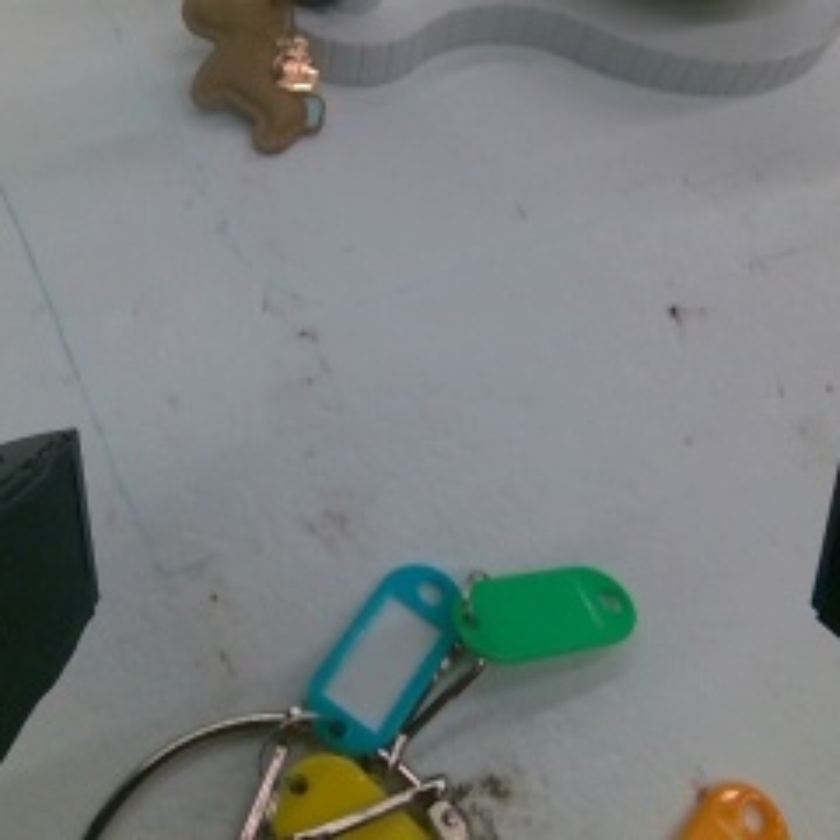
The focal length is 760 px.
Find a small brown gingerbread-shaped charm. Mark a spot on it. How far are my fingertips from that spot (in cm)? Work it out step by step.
Where the fingertips would meet: at (443, 470), depth: about 11.4 cm
Small brown gingerbread-shaped charm: at (257, 75), depth: about 23.9 cm
Forward = object depth - fingertip depth = 23.9 - 11.4 = 12.5 cm
Right of the fingertips: about -4.8 cm
Down from the fingertips: about -11.6 cm
Distance = sqrt(forward^2 + right^2 + down^2) = sqrt(12.5^2 + (-4.8)^2 + (-11.6)^2) = 17.7 cm
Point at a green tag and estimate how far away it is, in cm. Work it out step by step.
Pixel: (561, 610)
Edges: (539, 571), (551, 654)
Apparent size = sqrt((551 - 539)^2 + (654 - 571)^2) = 84 px
Real size: about 2.0 cm
Depth = focal length * real size / apparent size = 760 * 2.0 / 84 = 18.1 cm
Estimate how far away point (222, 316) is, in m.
0.21
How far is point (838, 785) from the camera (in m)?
0.18
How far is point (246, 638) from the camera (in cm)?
17.5
